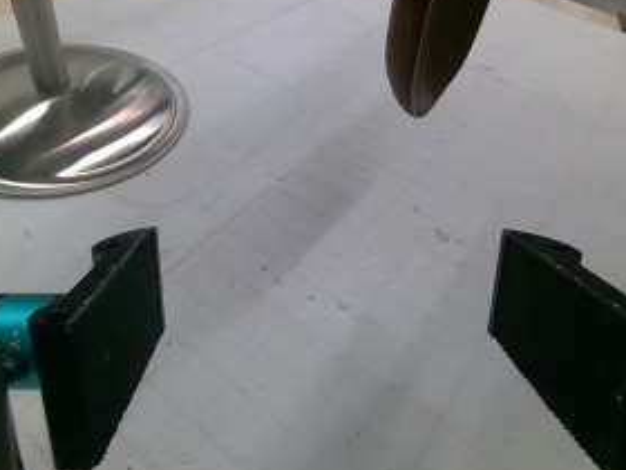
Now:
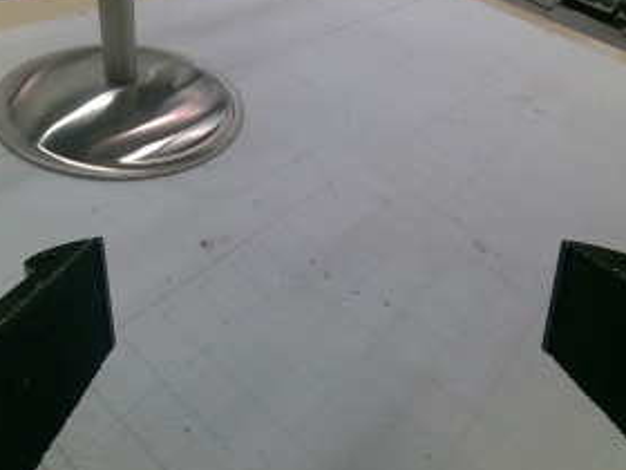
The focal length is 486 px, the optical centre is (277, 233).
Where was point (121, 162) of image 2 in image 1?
[58, 177]
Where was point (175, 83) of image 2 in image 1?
[115, 88]
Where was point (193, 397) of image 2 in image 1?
[135, 432]
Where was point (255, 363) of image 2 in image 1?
[202, 388]
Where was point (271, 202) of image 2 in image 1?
[219, 207]
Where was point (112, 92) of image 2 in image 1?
[47, 103]
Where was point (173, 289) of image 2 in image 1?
hidden
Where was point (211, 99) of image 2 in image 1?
[154, 99]
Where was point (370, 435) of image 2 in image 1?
[325, 455]
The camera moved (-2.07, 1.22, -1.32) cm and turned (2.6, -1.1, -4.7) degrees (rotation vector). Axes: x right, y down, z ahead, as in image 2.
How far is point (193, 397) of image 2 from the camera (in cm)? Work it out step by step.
Same point in image 1: (135, 432)
Lens distortion: small
Corrected for the turn = (135, 432) rotated by (-2.6, 1.1, 4.7) degrees = (126, 445)
Shift in x = 126 - 193 = -67 px
Pixels from centre = 126 - 277 = -151 px
Depth = (focal length · move right - pixels from centre · move ahead) / shift = (486 · (-2.07) - (-151) · (-1.32)) / (-67) = (-1006.02 - 199.32) / (-67) = -1205.34 / (-67) = 18.0 cm
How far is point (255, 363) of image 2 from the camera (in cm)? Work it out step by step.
Same point in image 1: (202, 388)
Lens distortion: small
Corrected for the turn = (202, 388) rotated by (-2.6, 1.1, 4.7) degrees = (197, 406)
Shift in x = 197 - 255 = -58 px
Pixels from centre = 197 - 277 = -80 px
Depth = (focal length · move right - pixels from centre · move ahead) / shift = (486 · (-2.07) - (-80) · (-1.32)) / (-58) = (-1006.02 - 105.6) / (-58) = -1111.62 / (-58) = 19.2 cm
